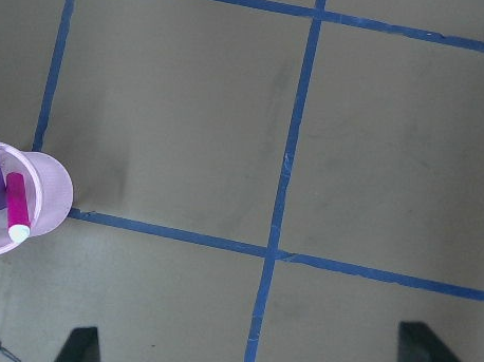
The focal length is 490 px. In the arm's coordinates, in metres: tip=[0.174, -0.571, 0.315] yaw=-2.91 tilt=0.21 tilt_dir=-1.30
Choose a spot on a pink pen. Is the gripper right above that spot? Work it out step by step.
Pink pen: at (15, 191)
Spot straight below the gripper: (227, 252)
Error right in the picture ≈ -0.174 m
Error up in the picture ≈ 0.060 m
Picture right, in the arm's axes = (cos(yaw), sin(yaw)) = (cos(-2.91), sin(-2.91)) = (-0.973, -0.230)
Picture up, in the arm's axes = (-sin(yaw), cos(yaw)) = (0.230, -0.973)
Move = error right × picture right + error up × picture up = -0.174 × (-0.973, -0.230) + 0.060 × (0.230, -0.973) = (0.183, -0.018) m
Goal = tip + move = (0.174, -0.571) + (0.183, -0.018) = (0.357, -0.589) m
Length of the move = √(0.183² + (-0.018)²) = 0.184 m
Lined up (within 0.02 m)? 0.184 ≥ 0.02, so no
